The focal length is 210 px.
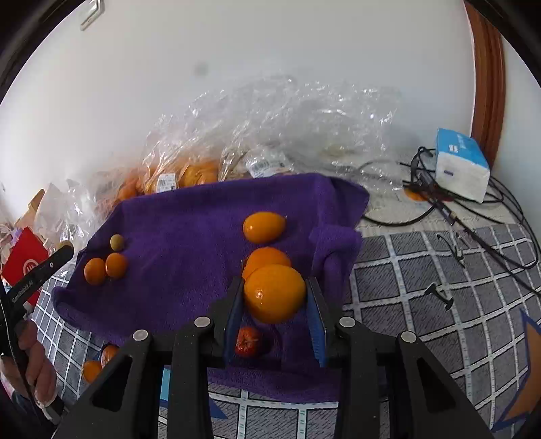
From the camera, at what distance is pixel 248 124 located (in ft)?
0.97

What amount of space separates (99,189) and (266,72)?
0.39m

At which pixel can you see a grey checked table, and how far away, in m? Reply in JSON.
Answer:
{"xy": [423, 280], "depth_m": 0.144}

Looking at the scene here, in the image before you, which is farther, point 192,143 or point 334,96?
point 192,143

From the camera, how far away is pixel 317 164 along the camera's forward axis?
0.27 meters

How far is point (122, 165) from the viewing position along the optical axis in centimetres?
41.2

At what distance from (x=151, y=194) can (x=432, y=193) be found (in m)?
0.40

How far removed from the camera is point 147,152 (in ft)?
1.07

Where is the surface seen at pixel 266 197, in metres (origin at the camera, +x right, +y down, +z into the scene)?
(-0.010, -0.038, 0.242)

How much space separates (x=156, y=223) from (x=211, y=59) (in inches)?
11.55

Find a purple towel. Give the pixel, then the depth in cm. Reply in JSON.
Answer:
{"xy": [189, 216], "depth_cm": 26.5}

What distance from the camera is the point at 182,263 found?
0.21 m

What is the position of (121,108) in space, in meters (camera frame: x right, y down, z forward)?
(-0.344, -0.271, 0.313)

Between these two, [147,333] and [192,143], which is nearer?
[147,333]

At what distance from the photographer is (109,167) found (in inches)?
16.46

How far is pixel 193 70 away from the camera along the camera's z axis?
0.27 meters

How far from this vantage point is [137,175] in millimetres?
353

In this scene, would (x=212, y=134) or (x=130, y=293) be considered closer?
(x=130, y=293)

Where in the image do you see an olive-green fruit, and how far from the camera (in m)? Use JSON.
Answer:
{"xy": [117, 242], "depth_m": 0.238}

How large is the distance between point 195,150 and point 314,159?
204 mm
